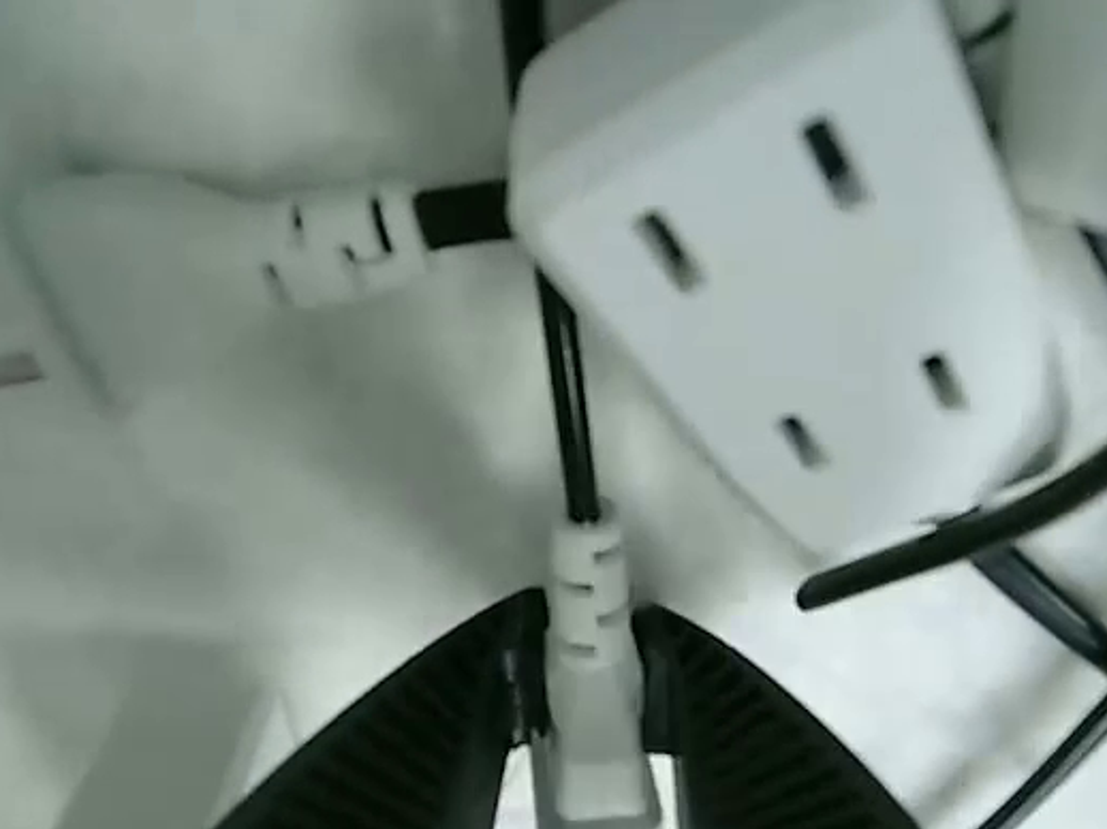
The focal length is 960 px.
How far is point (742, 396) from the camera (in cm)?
7.6
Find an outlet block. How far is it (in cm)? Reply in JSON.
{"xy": [783, 257], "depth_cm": 6.7}
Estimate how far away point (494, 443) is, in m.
0.107
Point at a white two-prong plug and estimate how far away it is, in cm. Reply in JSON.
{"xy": [586, 757], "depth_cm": 11.3}
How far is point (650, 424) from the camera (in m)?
0.105
